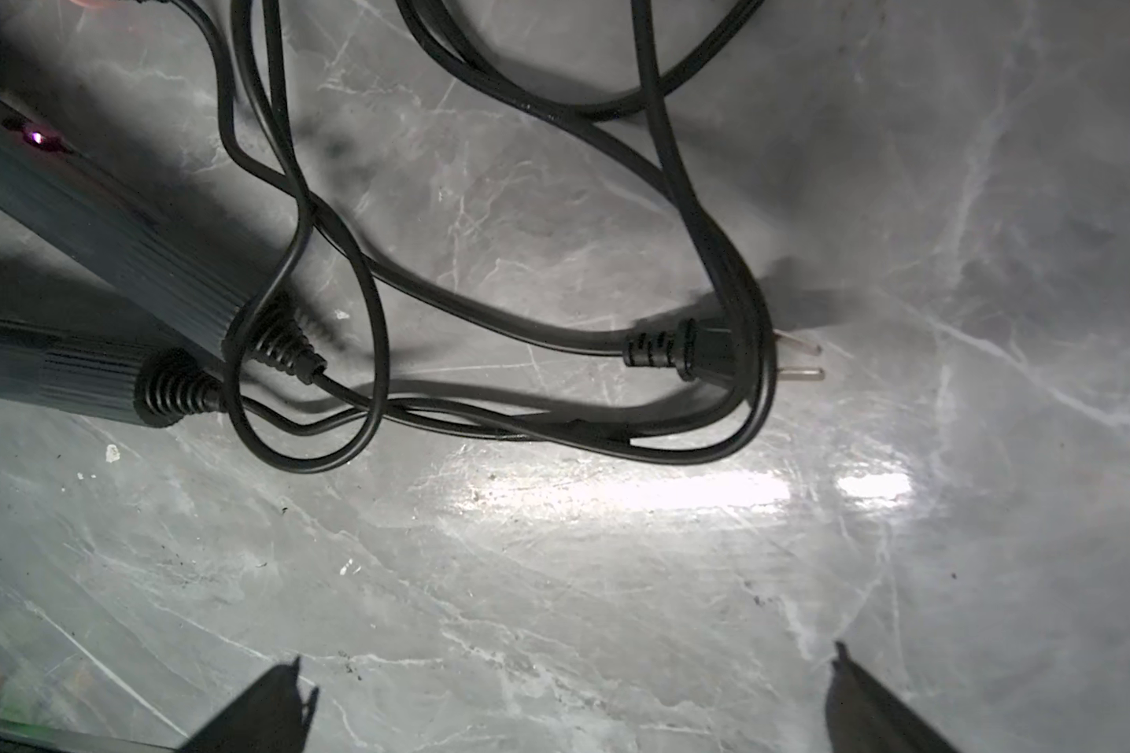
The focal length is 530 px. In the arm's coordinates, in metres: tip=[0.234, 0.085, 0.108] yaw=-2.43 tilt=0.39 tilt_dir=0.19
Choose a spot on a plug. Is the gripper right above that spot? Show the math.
Plug: pixel (692, 350)
Spot straight below the gripper: (647, 469)
Error right in the image ≈ 0.012 m
Error up in the image ≈ 0.041 m
Image right, in the arm's axes = (cos(yaw), sin(yaw)) = (cos(-2.43), sin(-2.43)) = (-0.757, -0.653)
Image up, in the arm's axes = (-sin(yaw), cos(yaw)) = (0.653, -0.757)
Move = error right × image right + error up × image up = 0.012 × (-0.757, -0.653) + 0.041 × (0.653, -0.757) = (0.018, -0.039) m
Goal = tip + move = (0.234, 0.085) + (0.018, -0.039) = (0.252, 0.046) m
Distance to move = √(0.018² + (-0.039)²) = 0.043 m
Lined up (within 0.02 m)? 0.043 ≥ 0.02, so no
